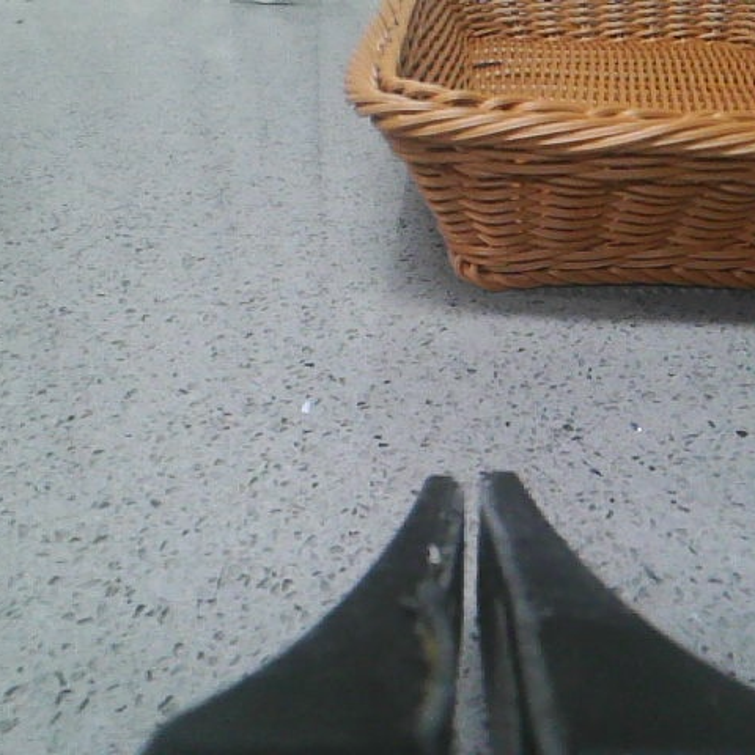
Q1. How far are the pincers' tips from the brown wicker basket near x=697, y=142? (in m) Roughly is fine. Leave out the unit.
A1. 0.13

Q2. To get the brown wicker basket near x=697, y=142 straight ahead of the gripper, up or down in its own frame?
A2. up

